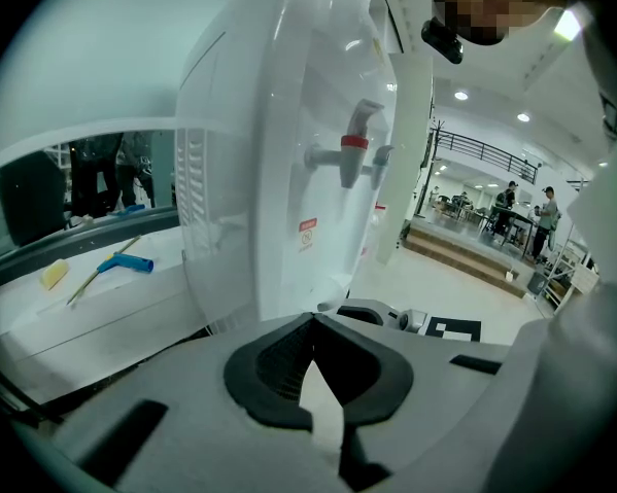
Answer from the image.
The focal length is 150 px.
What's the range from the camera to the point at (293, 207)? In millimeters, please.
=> 154
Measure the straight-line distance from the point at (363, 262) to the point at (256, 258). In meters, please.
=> 1.224
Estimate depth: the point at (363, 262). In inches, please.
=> 48.1
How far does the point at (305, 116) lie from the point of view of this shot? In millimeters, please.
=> 112
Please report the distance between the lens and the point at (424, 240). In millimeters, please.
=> 1779
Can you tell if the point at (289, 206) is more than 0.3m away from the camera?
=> no
